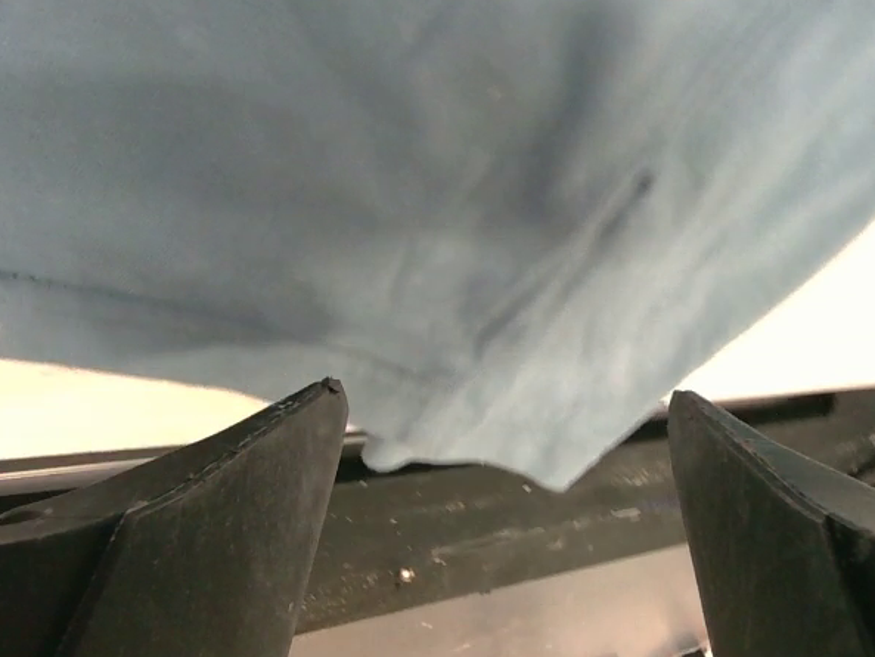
how far from the dusty teal-blue cloth t-shirt at <419, 188> are the gripper tips right now
(Unit: centimetres) No need to be exact.
Around 5 centimeters
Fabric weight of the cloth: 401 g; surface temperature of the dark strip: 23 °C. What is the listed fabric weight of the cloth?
The cloth's listed fabric weight is 401 g.
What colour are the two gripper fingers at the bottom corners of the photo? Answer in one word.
Black
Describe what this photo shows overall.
A large, wrinkled grey-blue cloth fills most of the view, lying over a bright white surface. Its lower tip hangs over a dark, scuffed strip, and two dark gripper fingers reach in from the bottom corners.
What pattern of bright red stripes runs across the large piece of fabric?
No red stripes; it's plain grey-blue.
